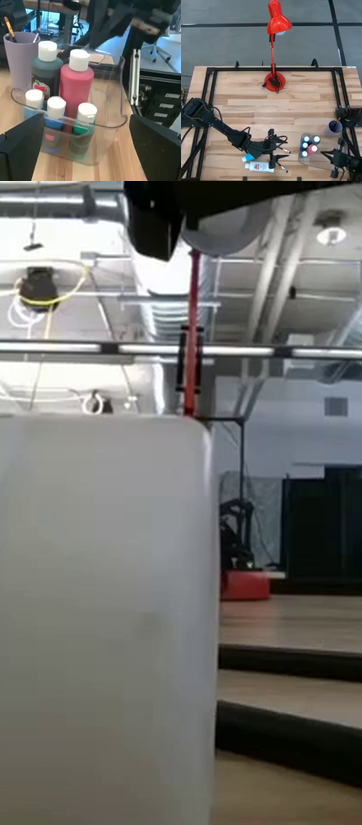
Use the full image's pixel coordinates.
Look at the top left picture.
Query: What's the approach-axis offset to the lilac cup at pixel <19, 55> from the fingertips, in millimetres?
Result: 240 millimetres.
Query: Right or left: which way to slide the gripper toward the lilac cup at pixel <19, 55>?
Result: Left.
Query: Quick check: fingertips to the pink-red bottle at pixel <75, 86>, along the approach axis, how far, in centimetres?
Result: 12.1 centimetres.
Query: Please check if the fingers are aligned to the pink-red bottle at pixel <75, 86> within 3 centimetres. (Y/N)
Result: Y.
